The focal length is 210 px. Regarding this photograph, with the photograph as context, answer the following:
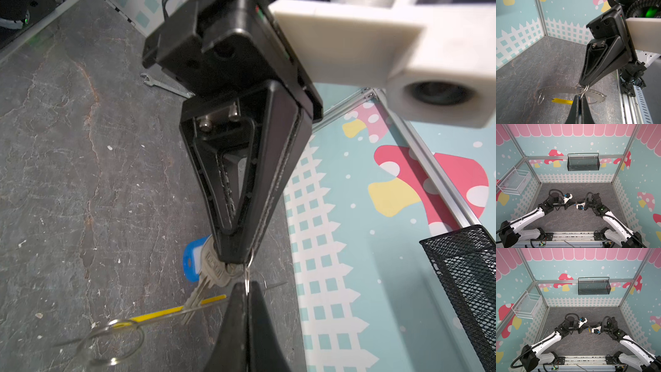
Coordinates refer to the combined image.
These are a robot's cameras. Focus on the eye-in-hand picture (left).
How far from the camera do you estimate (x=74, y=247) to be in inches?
10.59

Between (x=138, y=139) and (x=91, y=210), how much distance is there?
154 millimetres

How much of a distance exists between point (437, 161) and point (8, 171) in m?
0.79

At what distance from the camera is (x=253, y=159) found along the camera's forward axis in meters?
0.10

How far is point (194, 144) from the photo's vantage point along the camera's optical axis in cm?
12.0

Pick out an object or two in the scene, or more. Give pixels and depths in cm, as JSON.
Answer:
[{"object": "grey worktop", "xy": [33, 193], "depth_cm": 25.7}, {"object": "keys", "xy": [215, 270], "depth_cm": 12.6}]

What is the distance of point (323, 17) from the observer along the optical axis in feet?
0.27

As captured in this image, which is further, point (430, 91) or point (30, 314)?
point (30, 314)

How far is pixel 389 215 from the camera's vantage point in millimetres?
569

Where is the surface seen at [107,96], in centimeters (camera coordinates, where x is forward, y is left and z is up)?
(38.0, 25.8, 15.4)

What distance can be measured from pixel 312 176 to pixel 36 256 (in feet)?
2.40

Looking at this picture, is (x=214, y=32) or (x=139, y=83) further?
(x=139, y=83)

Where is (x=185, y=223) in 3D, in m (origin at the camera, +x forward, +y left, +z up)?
(0.410, 0.120, -0.067)

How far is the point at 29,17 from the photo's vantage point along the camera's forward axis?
0.32m

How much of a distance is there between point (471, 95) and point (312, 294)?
0.65 m

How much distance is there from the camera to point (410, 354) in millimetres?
449

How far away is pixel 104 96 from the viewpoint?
375 mm

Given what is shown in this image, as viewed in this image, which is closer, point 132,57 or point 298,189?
point 132,57
